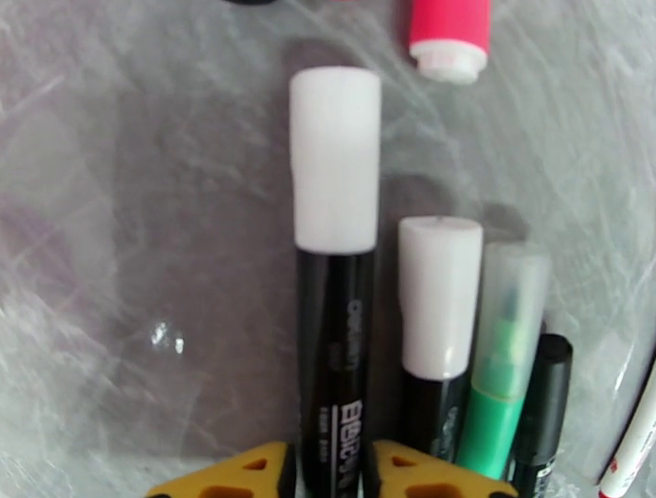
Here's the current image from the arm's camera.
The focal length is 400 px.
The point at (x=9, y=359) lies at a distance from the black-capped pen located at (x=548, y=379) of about 149 mm.
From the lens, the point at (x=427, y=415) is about 79 mm away.
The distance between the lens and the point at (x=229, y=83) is 71 mm.
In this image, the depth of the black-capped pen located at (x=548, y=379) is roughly 85 mm.
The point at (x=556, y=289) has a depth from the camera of 91 mm.
